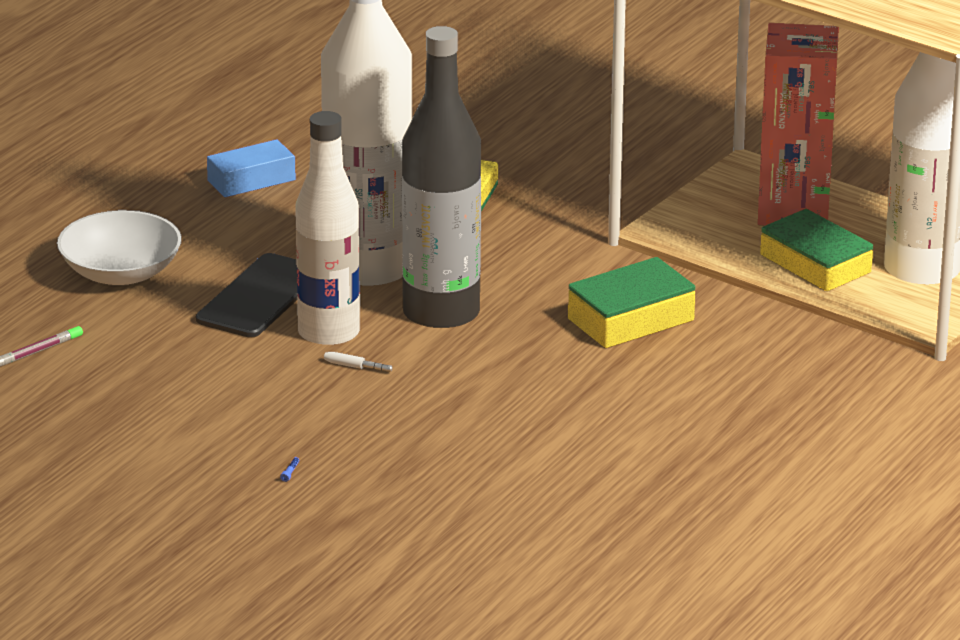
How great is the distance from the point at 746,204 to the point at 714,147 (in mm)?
144

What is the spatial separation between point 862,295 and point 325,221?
0.545 metres

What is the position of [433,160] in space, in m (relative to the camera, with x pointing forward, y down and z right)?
(3.839, -0.152, -0.044)

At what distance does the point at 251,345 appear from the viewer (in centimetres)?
390.2

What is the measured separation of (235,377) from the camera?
385.0 cm

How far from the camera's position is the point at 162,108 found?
14.196 feet

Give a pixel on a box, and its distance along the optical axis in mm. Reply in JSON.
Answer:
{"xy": [797, 120], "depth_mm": 4028}

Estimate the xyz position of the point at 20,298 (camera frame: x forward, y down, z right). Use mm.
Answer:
(3977, -21, -453)

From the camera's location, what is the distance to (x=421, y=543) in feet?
11.833

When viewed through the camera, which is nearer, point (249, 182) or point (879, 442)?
point (879, 442)

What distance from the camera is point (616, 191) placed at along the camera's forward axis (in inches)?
159.16

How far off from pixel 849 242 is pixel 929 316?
11.9 centimetres

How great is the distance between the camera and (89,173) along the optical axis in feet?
13.780

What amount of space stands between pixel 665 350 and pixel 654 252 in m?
0.181

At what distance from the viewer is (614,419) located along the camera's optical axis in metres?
3.789

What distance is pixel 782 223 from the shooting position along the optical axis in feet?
13.222

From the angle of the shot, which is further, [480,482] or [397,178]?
[397,178]

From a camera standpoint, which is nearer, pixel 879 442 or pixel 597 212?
pixel 879 442
